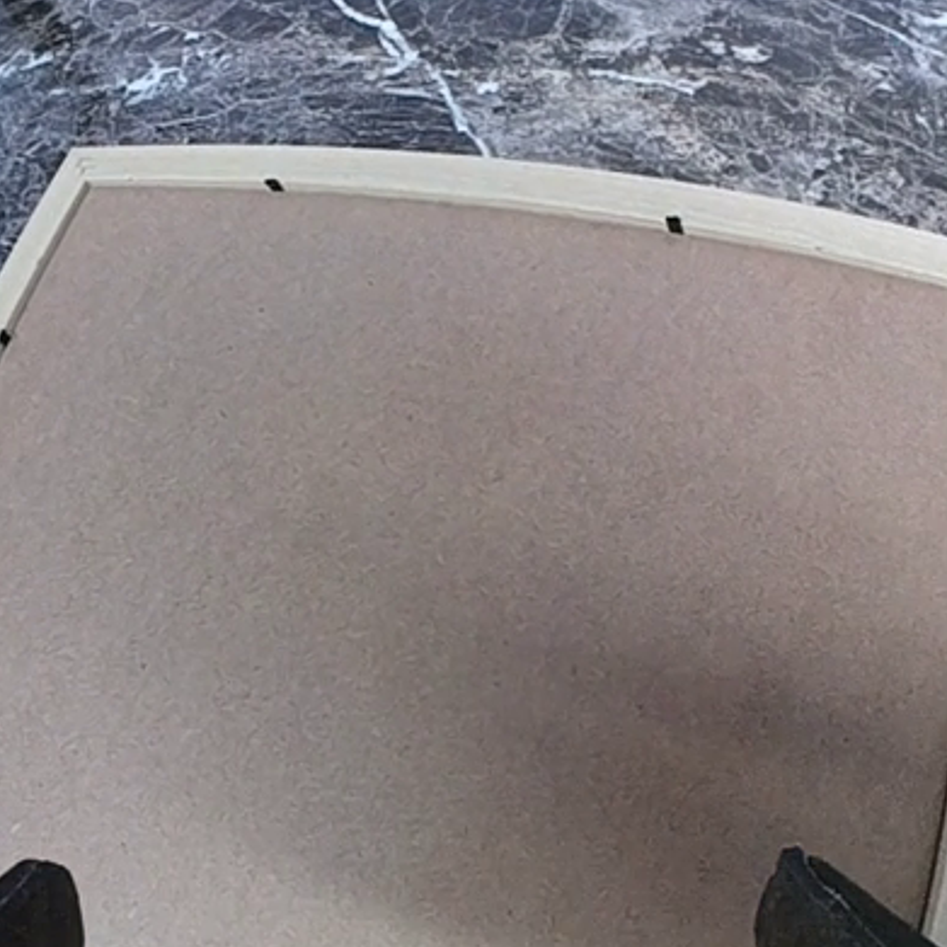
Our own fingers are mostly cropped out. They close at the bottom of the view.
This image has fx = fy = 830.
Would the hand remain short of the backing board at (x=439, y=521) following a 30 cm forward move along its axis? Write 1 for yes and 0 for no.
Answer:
0
